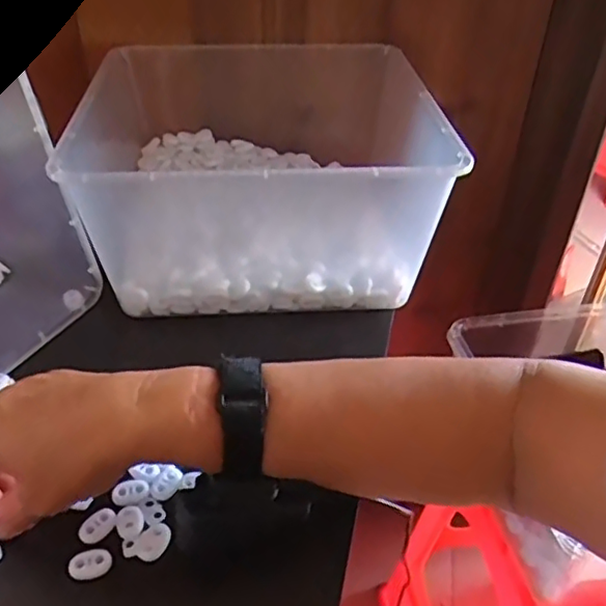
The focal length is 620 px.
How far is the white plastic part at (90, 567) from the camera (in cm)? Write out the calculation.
Edge pixels: (68, 571), (112, 558)
True span ~ 2.6 cm
Apparent span = sqrt((112 - 68)**2 + (571 - 558)**2) = 46 px
Depth = focal length * true span / apparent span = 620 * 2.6 / 46 = 35.0 cm
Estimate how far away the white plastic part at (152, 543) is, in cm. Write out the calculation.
Edge pixels: (167, 525), (139, 559)
True span ~ 2.5 cm
Apparent span = sqrt((167 - 139)**2 + (559 - 525)**2) = 44 px
Depth = focal length * true span / apparent span = 620 * 2.5 / 44 = 35.2 cm
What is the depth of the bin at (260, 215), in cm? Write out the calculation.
Edge pixels: (48, 169), (472, 169)
True span ~ 39.8 cm
Apparent span = 472 - 48 = 424 px
Depth = focal length * true span / apparent span = 620 * 39.8 / 424 = 58.2 cm
